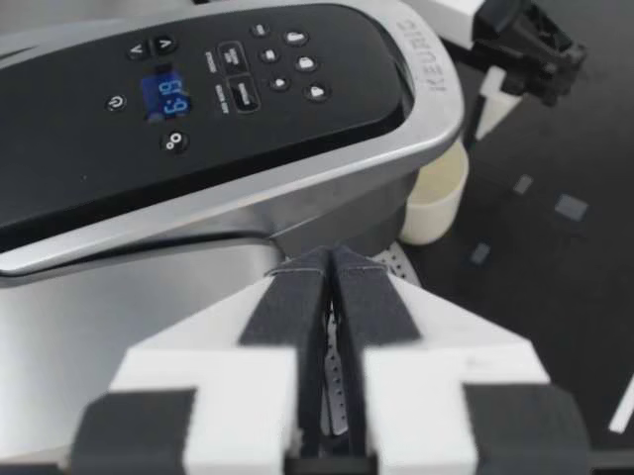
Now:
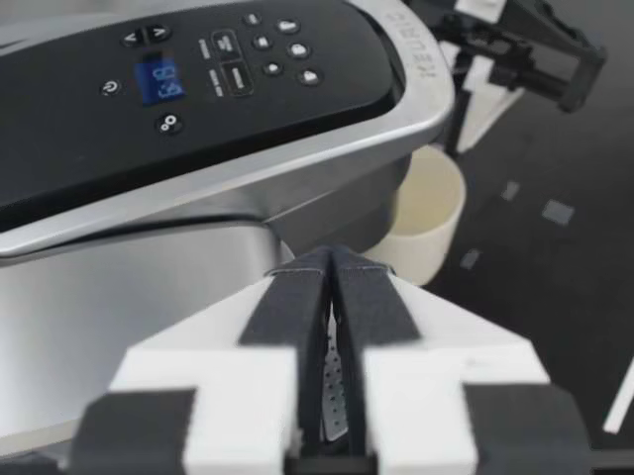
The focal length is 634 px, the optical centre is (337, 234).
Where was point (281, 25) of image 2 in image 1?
[289, 36]
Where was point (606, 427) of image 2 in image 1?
[612, 427]
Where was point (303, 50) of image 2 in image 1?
[311, 64]
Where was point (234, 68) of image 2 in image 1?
[240, 83]
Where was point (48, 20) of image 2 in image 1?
[54, 28]
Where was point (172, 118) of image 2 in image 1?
[178, 136]
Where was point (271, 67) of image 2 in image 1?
[278, 82]
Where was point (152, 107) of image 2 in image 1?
[157, 124]
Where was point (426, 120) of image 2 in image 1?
[434, 137]
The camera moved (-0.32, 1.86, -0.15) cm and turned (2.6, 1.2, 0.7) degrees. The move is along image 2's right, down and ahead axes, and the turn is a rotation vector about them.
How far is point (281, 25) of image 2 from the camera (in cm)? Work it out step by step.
Same point in image 1: (289, 36)
Lens distortion: small
Without the rotation = (289, 36) rotated by (-2.6, -1.2, -0.7) degrees = (274, 67)
Shift in y = 67 − 25 = 42 px
Pixels from centre = 67 − 234 = -167 px
Depth = (focal length × move down − pixels from centre × move ahead) / shift = (634 × 1.86 − (-167) × (-0.15)) / 42 = (1179.24 − 25.05) / 42 = 1154.19 / 42 = 27.5 cm
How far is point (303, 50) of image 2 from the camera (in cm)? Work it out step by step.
Same point in image 1: (311, 64)
Lens distortion: small
Without the rotation = (311, 64) rotated by (-2.6, -1.2, -0.7) degrees = (296, 95)
Shift in y = 95 − 50 = 45 px
Pixels from centre = 95 − 234 = -139 px
Depth = (focal length × move down − pixels from centre × move ahead) / shift = (634 × 1.86 − (-139) × (-0.15)) / 45 = (1179.24 − 20.85) / 45 = 1158.39 / 45 = 25.7 cm
